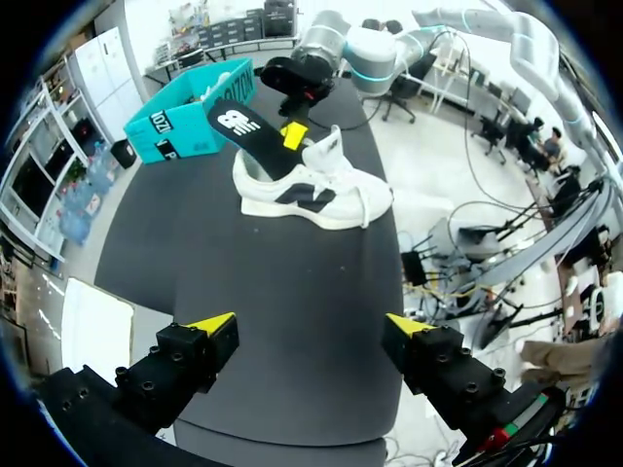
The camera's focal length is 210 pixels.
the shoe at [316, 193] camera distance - 31.8 cm
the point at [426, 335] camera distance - 7.6 cm
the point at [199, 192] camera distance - 39.8 cm
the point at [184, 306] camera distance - 29.3 cm
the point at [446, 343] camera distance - 6.5 cm
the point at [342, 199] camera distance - 33.0 cm
